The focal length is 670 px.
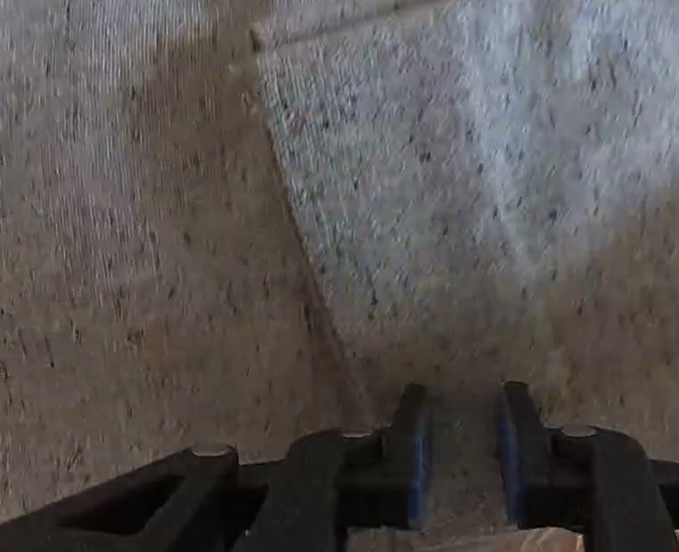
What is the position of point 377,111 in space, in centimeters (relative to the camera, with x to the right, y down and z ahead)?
(0.8, -3.8, 15.0)

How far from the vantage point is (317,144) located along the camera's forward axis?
0.498 feet

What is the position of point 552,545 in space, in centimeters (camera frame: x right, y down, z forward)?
(4.9, 6.6, 14.6)

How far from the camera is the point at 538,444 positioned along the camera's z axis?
0.10 metres

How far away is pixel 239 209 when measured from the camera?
157mm

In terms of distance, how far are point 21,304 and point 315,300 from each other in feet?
0.25

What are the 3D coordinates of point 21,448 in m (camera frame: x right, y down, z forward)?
(-0.085, 0.045, 0.157)

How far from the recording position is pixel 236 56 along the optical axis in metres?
0.15

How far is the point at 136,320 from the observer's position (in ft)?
0.52

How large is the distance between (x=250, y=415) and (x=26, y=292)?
0.215 feet

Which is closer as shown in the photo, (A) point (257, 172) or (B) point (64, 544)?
(B) point (64, 544)

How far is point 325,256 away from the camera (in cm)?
15.3

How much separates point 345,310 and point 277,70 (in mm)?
59

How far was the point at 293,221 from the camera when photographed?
0.15 meters

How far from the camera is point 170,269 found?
15.8cm

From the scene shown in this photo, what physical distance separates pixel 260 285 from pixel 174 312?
0.89 inches

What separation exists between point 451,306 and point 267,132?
0.06 m

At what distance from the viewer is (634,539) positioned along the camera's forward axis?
0.220 ft

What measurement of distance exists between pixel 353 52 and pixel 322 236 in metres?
0.04

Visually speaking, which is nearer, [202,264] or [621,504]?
[621,504]
